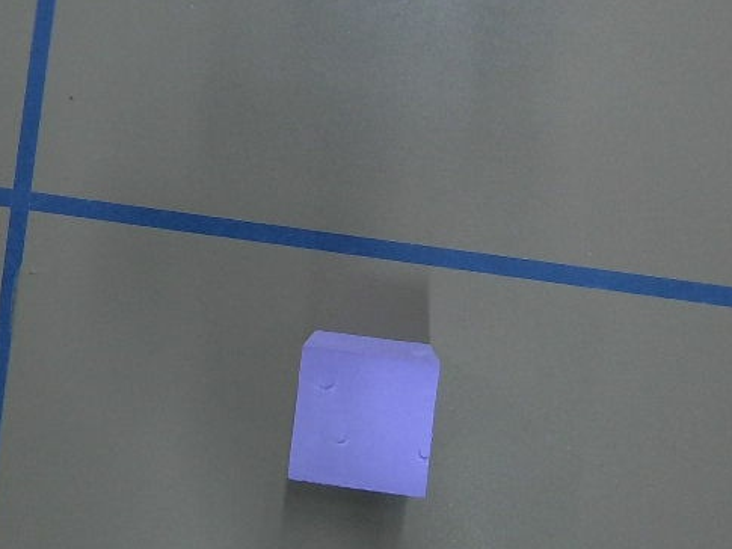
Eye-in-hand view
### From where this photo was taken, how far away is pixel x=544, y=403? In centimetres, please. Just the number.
36.5

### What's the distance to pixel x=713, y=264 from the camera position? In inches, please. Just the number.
14.2

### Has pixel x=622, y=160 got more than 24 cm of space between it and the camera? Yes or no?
yes

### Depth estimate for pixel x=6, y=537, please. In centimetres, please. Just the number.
37.1

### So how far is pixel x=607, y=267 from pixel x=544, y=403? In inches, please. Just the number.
3.0

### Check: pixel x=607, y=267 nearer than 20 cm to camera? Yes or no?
no

